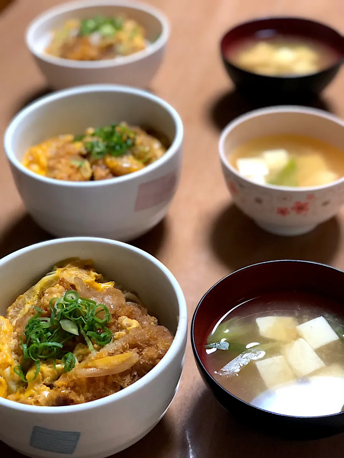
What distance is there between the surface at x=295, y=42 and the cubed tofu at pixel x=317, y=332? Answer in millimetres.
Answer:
404
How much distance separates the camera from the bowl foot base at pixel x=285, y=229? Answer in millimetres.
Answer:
641
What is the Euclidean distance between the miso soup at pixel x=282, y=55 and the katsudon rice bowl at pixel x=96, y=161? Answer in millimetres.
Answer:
278
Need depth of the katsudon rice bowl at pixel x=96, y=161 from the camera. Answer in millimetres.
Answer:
648
